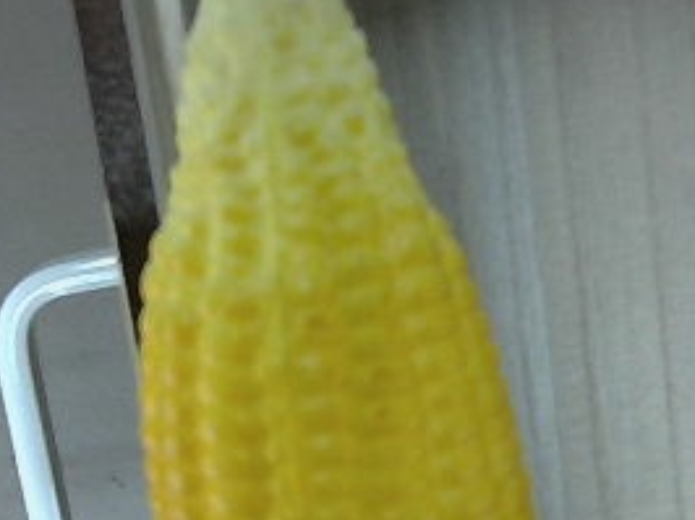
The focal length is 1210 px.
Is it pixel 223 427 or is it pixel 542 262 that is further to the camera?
pixel 542 262

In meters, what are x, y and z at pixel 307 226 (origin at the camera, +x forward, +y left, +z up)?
(0.129, 0.004, 0.004)

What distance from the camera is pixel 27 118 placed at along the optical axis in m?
0.409

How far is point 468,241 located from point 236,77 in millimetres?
183

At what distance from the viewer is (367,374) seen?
12.8 centimetres

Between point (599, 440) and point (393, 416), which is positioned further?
point (599, 440)

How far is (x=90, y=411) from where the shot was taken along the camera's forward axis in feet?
1.405

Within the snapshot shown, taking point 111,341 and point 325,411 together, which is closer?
point 325,411

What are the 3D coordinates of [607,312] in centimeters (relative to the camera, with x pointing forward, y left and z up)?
(31.5, -6.6, -1.4)

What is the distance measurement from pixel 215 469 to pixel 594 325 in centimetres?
20.2

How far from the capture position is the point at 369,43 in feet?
0.973

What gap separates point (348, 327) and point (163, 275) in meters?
0.022

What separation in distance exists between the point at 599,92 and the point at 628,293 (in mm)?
52

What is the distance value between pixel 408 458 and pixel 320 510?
0.011 metres

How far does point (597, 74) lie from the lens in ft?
0.997

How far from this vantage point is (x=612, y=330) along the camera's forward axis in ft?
1.037

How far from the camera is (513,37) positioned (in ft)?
0.985

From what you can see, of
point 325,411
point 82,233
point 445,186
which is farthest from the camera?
point 82,233

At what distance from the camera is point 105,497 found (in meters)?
0.434

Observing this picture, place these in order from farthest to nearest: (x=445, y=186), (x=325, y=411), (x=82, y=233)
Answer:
(x=82, y=233), (x=445, y=186), (x=325, y=411)

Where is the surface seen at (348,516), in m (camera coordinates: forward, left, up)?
(0.127, 0.000, -0.027)

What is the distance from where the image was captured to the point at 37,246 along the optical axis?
41.6cm

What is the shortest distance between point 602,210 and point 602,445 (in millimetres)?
62
